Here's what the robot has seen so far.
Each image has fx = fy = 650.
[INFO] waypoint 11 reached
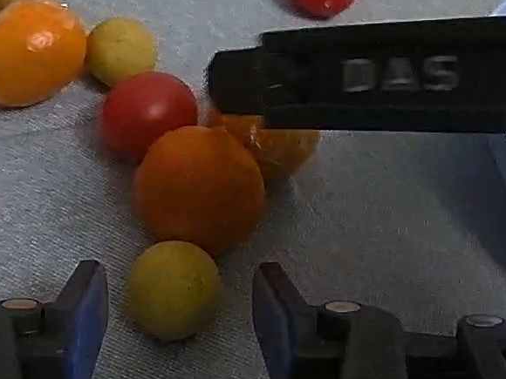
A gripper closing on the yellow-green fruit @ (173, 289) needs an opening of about 0.026 m.
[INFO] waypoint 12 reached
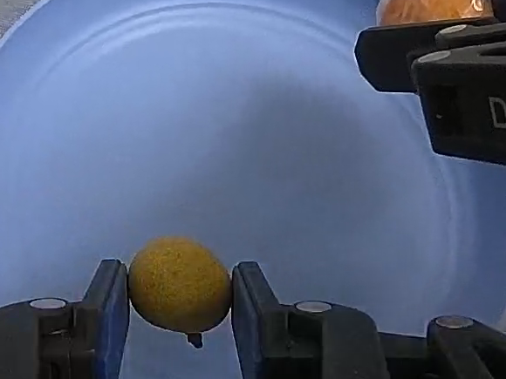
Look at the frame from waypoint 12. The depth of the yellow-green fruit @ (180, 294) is 0.137 m.
